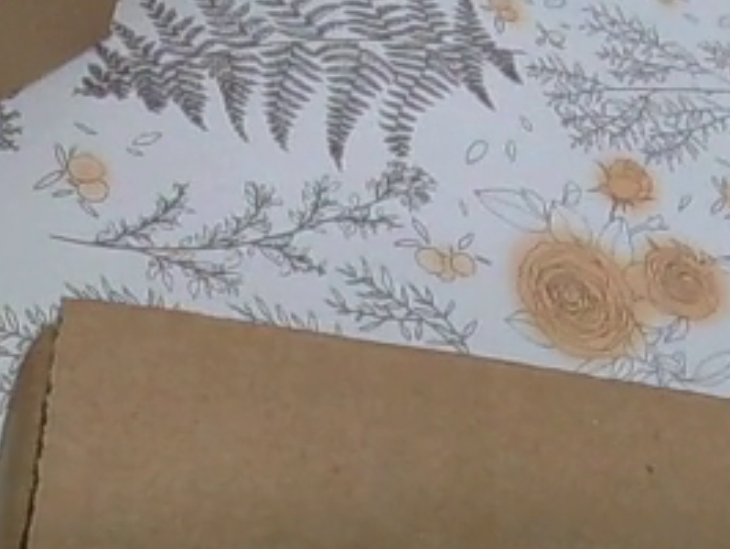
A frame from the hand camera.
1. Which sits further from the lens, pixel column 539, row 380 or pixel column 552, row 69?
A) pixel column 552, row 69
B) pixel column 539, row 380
A
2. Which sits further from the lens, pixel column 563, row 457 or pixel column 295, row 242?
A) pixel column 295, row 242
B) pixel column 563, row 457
A
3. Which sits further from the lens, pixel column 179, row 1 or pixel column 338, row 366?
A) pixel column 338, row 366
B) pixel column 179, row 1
B
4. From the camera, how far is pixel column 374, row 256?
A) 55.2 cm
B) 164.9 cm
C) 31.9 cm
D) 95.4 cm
C
